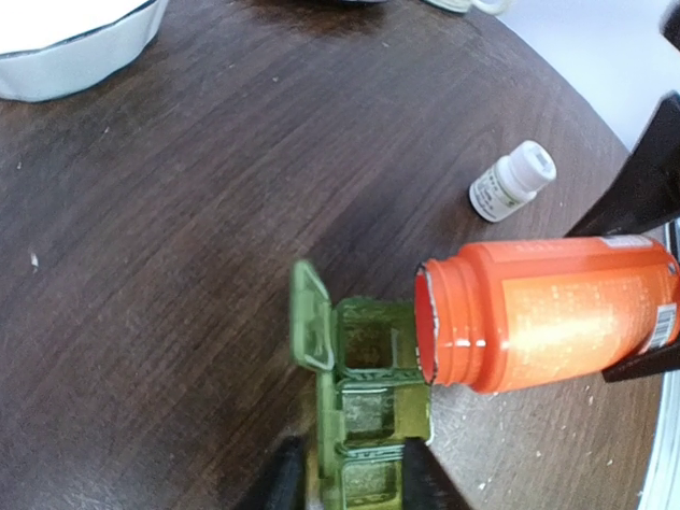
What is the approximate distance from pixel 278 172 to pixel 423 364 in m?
0.11

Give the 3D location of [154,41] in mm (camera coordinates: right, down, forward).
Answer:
(-116, -133, 179)

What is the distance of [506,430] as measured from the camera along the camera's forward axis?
160mm

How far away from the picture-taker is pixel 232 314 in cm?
14.0

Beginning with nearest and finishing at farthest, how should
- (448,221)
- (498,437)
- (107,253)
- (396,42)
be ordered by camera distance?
(107,253)
(498,437)
(448,221)
(396,42)

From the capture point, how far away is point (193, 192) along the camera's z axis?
154 mm

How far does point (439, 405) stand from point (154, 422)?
0.12m

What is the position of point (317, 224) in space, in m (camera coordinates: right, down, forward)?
(-0.010, -0.014, 0.169)

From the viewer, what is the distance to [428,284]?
10.9 centimetres

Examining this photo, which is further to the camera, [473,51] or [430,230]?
[473,51]

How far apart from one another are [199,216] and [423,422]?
0.412 feet

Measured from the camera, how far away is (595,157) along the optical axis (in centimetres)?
31.3

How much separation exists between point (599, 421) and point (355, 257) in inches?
8.00

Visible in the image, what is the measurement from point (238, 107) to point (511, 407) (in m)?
0.22

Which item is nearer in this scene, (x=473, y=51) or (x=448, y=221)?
(x=448, y=221)

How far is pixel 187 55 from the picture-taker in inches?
7.20

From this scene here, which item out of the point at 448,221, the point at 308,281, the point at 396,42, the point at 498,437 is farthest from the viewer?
the point at 396,42

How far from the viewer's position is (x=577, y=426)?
0.579 feet

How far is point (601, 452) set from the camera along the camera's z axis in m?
0.18

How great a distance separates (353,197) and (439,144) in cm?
8.1

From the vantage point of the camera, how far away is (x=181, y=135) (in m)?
0.16

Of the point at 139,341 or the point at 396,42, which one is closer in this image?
the point at 139,341

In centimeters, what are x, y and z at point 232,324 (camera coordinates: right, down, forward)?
(-4.3, 2.7, 13.9)
